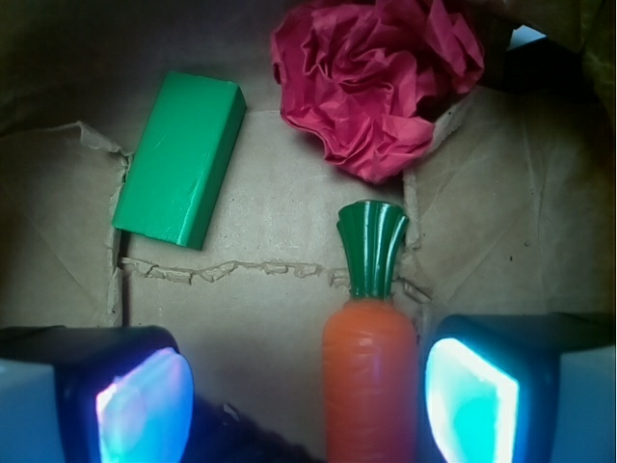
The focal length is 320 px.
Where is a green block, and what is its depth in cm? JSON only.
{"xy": [181, 159], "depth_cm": 10.8}
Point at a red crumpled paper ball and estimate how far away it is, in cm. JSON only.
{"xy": [380, 78], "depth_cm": 9.2}
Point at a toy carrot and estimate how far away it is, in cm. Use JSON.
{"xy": [368, 372], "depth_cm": 8.5}
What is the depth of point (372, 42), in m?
0.088
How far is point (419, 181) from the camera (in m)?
0.111
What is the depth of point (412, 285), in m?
0.108
